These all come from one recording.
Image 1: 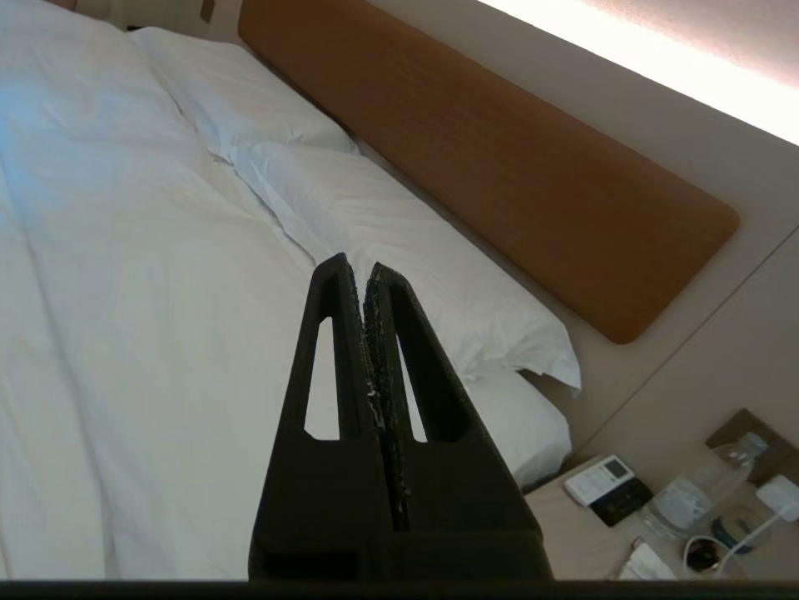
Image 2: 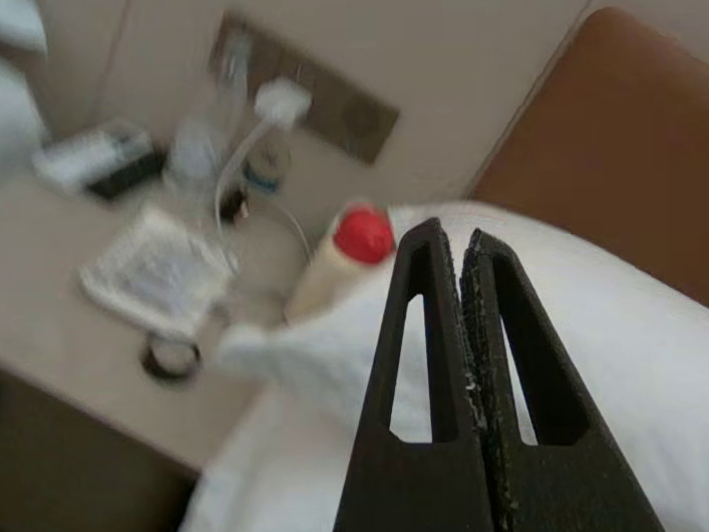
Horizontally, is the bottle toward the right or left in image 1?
Right.

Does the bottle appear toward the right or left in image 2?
Left.

